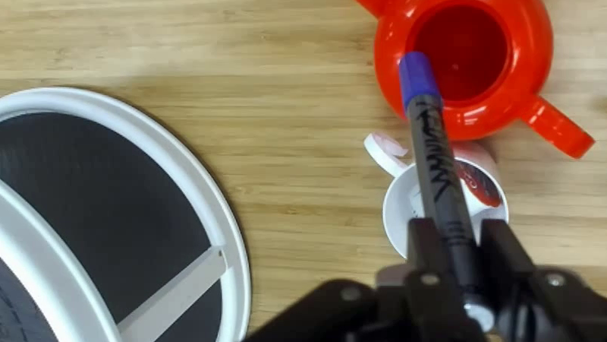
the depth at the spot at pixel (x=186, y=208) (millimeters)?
452 millimeters.
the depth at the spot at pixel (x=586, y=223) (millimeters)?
374 millimeters.
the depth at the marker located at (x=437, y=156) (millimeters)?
188 millimeters.
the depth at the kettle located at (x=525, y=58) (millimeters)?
279 millimeters.
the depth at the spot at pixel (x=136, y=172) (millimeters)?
458 millimeters.
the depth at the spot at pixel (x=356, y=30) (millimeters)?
390 millimeters.
